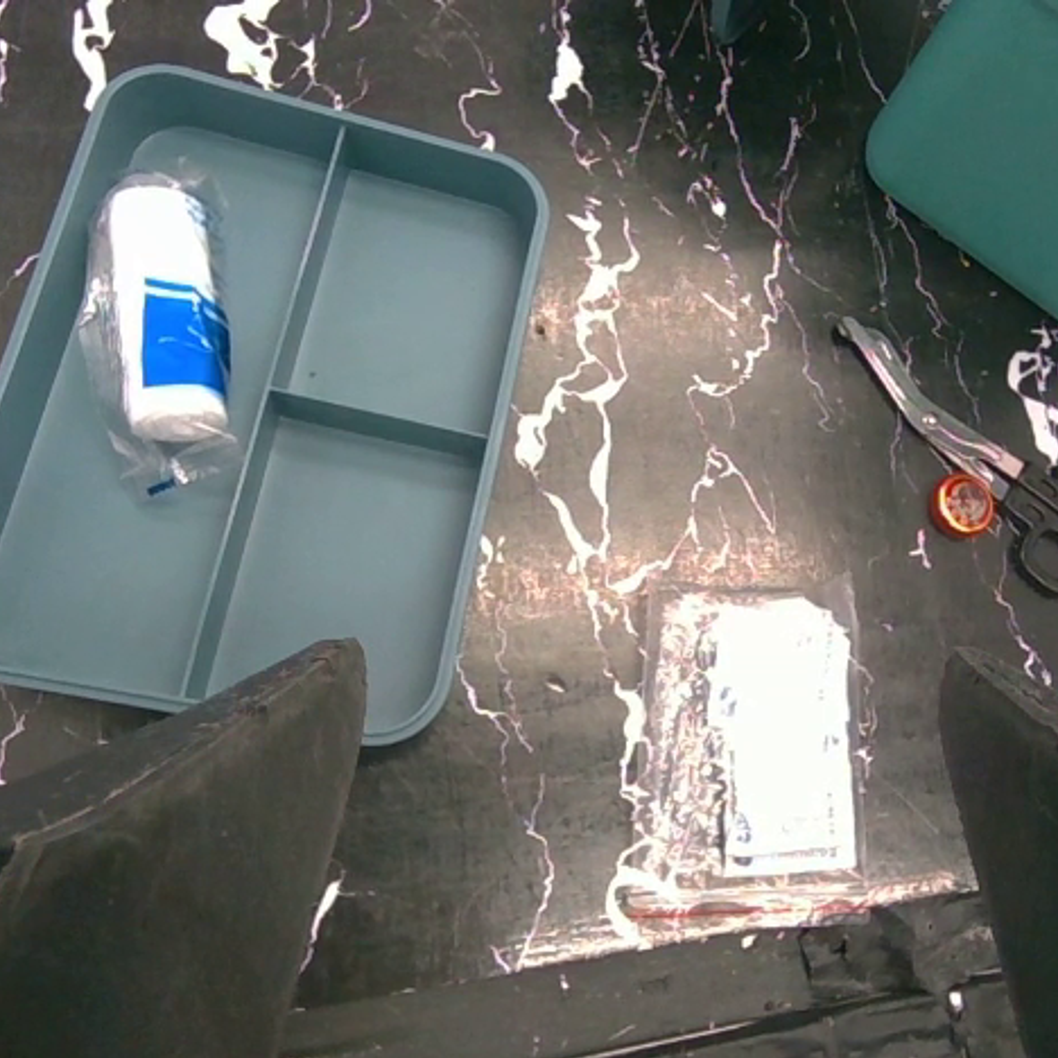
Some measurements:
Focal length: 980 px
### Packing a shelf left to right in the order shown in the photo, does the small orange roll at column 961, row 503 go in before or after the bandage roll at column 159, row 310?
After.

### Measuring sideways from the small orange roll at column 961, row 503, which edge of the frame, left or right, could a ruler reach in the shortest distance?
Right.

### Right or left: which direction should I push the darker inner tray at column 243, row 408 to close its gap with the photo's centre line?
Right.

